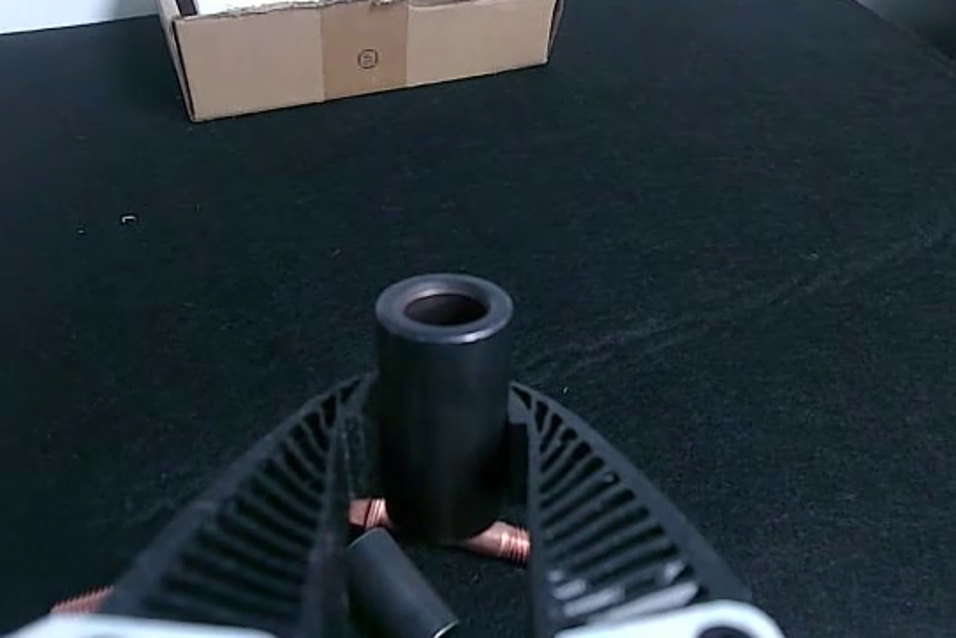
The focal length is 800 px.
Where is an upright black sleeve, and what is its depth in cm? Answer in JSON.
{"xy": [444, 381], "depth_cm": 11.1}
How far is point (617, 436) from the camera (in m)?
0.267
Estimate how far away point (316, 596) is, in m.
0.086
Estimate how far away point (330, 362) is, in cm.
27.7
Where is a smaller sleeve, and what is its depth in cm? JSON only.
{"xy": [402, 601], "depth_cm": 21.3}
